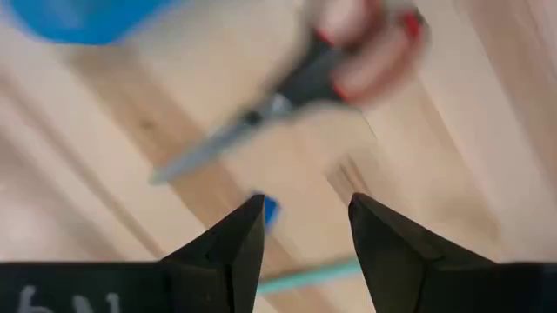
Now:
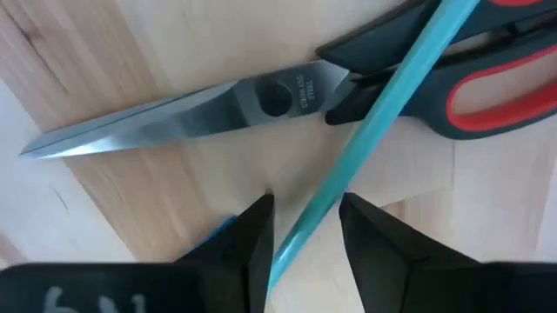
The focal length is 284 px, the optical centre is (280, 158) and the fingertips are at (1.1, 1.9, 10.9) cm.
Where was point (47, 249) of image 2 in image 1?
[163, 231]
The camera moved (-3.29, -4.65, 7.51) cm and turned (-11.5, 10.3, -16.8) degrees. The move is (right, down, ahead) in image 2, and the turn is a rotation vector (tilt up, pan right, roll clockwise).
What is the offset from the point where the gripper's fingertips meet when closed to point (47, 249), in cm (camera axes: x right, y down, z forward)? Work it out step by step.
Match in image 1: (163, 231)
Lens distortion: small
Corrected for the turn = (163, 231) rotated by (11.5, -10.3, 16.8) degrees = (92, 130)
Parallax in y = 130 - 249 = -119 px
Pixels from centre = 130 - 158 = -28 px
Depth = (focal length · move down - pixels from centre · move ahead) / parallax = (284 · (-4.65) - (-28) · 7.51) / (-119) = (-1320.6 - (-210.28)) / (-119) = -1110.32 / (-119) = 9.3 cm
Right of the camera ≈ -7.8 cm
Down from the camera ≈ 3.1 cm
Offset = (right, down, depth) - fingertips = (-7.8, 3.1, 9.3) - (1.1, 1.9, 10.9) = (-8.9, 1.2, -1.6) cm
Between the fingers? no
